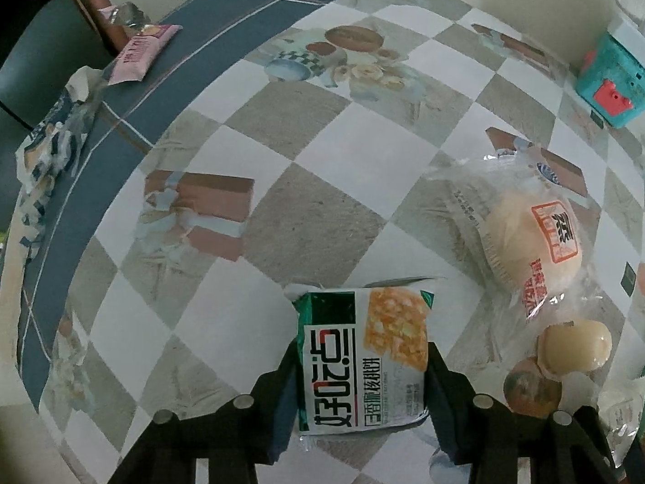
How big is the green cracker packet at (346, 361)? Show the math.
Real span ≈ 4.8 cm
Edges: (298, 363), (427, 359)
Span in pixels = √((427 - 298)² + (363 - 359)²) = 129 px
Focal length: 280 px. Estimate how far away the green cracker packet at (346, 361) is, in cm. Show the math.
Distance from the camera = focal length · real span / span in pixels = 280 · 4.8 / 129 = 10.4 cm
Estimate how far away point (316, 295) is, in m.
0.099
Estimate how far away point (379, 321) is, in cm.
10.0
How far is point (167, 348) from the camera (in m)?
0.132
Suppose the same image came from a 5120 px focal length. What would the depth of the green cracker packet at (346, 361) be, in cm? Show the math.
Distance from the camera = focal length · real span / span in pixels = 5120 · 4.8 / 129 = 190.5 cm
